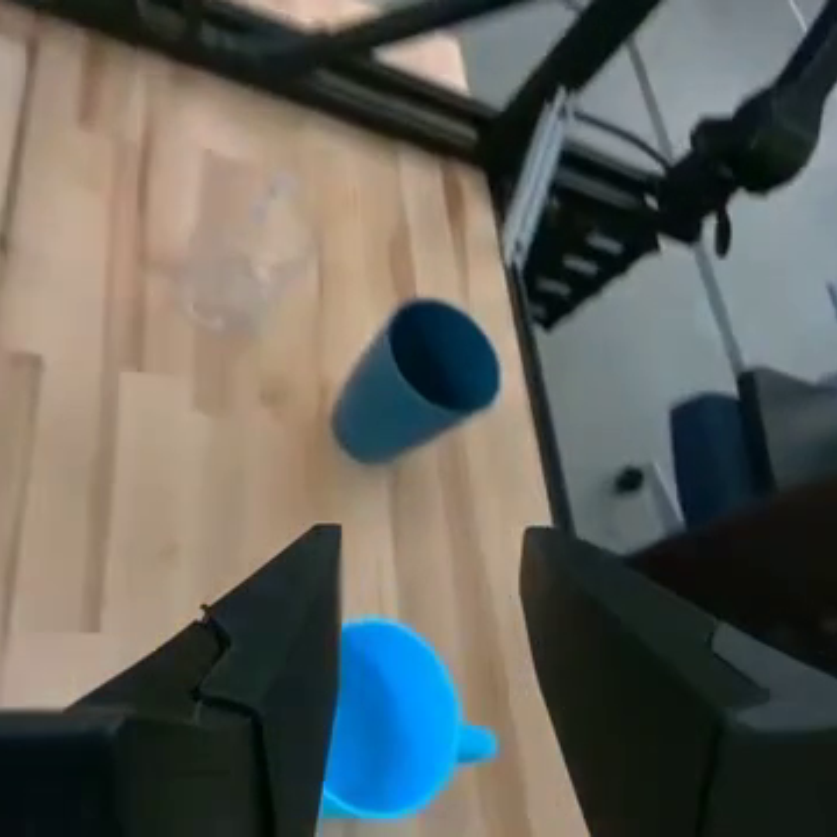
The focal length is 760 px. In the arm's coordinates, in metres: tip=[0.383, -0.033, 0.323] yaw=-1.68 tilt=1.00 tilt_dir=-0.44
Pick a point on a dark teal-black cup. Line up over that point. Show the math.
Dark teal-black cup: at (377, 419)
Spot straight below the gripper: (83, 796)
Gap right in the picture: about 0.125 m
Gap up in the picture: about 0.210 m
Picture right, in the arm's axes = (cos(yaw), sin(yaw)) = (cos(-1.68), sin(-1.68)) = (-0.109, -0.994)
Picture up, in the arm's axes = (-sin(yaw), cos(yaw)) = (0.994, -0.109)
Move = gap right * picture right + gap up * picture up = 0.125 * (-0.109, -0.994) + 0.210 * (0.994, -0.109) = (0.195, -0.147) m
New position = tip + move = (0.383, -0.033) + (0.195, -0.147) = (0.578, -0.180) m
Distance to move = sqrt(0.195^2 + (-0.147)^2) = 0.244 m
Already lined up (within 0.02 m)? 0.244 >= 0.02, so no
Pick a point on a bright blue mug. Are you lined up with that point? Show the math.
Bright blue mug: at (403, 740)
Spot straight below the gripper: (83, 796)
Gap right in the picture: about 0.143 m
Gap up in the picture: about 0.029 m
Picture right, in the arm's axes = (cos(yaw), sin(yaw)) = (cos(-1.68), sin(-1.68)) = (-0.109, -0.994)
Picture up, in the arm's axes = (-sin(yaw), cos(yaw)) = (0.994, -0.109)
Move = gap right * picture right + gap up * picture up = 0.143 * (-0.109, -0.994) + 0.029 * (0.994, -0.109) = (0.013, -0.145) m
New position = tip + move = (0.383, -0.033) + (0.013, -0.145) = (0.396, -0.178) m
Distance to move = sqrt(0.013^2 + (-0.145)^2) = 0.146 m
Lined up (within 0.02 m)? 0.146 >= 0.02, so no
